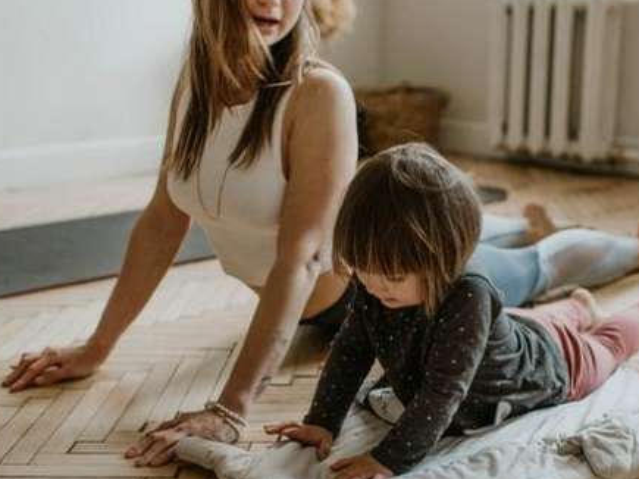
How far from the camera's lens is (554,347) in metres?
1.87

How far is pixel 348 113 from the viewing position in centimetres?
186

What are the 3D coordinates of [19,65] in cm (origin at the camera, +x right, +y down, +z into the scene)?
(-109, -63, 402)

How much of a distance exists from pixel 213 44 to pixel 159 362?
0.73m

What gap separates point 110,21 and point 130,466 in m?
2.80

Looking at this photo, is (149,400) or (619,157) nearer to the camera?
(149,400)

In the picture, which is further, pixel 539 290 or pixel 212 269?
pixel 212 269

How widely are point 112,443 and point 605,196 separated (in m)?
2.57

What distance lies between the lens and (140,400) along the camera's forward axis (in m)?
2.03

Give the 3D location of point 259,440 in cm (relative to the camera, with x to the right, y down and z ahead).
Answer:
(-10, 34, 183)

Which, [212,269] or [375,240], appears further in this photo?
[212,269]

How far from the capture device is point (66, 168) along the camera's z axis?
4178mm

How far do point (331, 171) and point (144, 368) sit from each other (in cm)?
64

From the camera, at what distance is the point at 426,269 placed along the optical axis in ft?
4.94

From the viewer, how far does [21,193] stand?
3952 mm

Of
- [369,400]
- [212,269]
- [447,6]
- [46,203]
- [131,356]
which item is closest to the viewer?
[369,400]

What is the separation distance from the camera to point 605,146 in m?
4.20

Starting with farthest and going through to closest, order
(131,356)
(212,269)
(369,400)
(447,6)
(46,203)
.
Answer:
(447,6) > (46,203) > (212,269) > (131,356) > (369,400)

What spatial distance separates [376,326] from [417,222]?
243mm

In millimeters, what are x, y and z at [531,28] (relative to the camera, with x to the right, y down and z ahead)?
(851, -849, 4318)

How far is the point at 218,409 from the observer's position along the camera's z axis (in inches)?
69.4

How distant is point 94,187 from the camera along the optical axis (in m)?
4.06

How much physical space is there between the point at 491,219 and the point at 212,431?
3.89 ft
